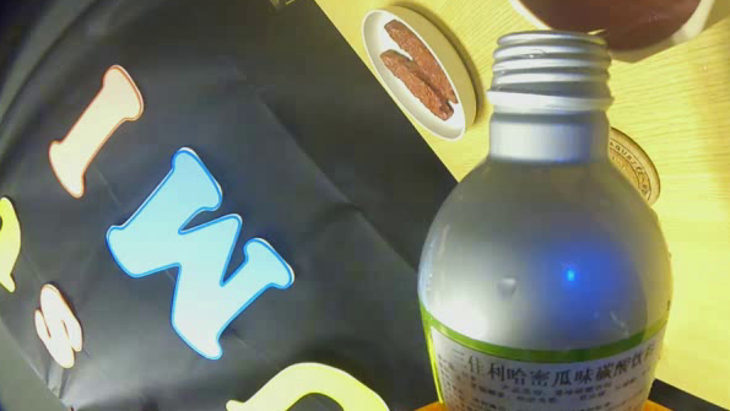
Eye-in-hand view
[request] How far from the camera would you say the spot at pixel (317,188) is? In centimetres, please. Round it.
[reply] 75 cm
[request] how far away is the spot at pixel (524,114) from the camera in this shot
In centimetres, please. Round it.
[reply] 8 cm
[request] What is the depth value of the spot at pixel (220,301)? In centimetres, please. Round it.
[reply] 76 cm
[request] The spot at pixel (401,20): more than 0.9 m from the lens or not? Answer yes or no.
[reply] no
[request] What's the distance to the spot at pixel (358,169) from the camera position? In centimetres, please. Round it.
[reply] 75 cm
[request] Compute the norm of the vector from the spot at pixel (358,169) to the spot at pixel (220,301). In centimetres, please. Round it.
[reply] 40 cm
